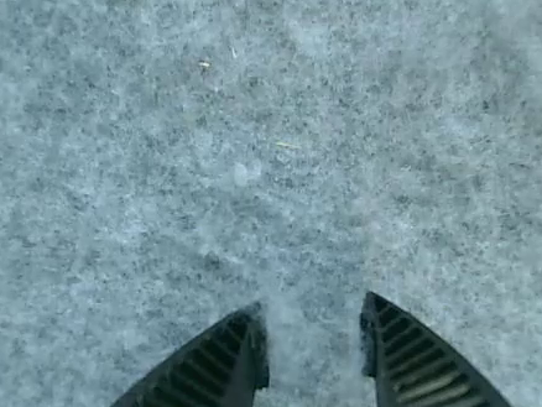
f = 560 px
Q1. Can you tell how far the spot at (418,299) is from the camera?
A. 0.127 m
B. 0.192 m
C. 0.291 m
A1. A

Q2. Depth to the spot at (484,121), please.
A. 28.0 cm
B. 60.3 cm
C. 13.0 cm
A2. C

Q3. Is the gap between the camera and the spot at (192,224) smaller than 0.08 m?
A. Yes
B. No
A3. B

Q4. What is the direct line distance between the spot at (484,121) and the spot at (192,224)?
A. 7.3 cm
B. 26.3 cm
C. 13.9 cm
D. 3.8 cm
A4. A

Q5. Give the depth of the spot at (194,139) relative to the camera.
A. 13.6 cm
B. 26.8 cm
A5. A

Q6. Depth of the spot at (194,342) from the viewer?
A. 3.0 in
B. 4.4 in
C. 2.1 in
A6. B

